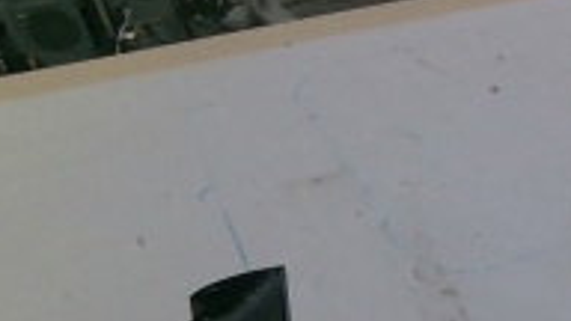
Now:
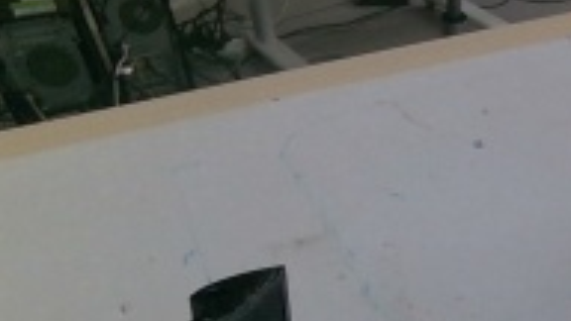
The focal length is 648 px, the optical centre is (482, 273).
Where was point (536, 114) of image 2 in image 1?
[552, 61]
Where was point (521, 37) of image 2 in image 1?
out of view
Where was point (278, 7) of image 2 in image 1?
out of view
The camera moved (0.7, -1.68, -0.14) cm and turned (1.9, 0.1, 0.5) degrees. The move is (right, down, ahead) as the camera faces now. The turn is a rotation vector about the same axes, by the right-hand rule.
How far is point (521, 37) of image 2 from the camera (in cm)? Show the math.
Match in image 1: out of view, so can't triangulate
Depth by eye ≈ 43.8 cm
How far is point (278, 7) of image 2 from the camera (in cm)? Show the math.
Match in image 1: out of view, so can't triangulate
Depth by eye ≈ 199.6 cm
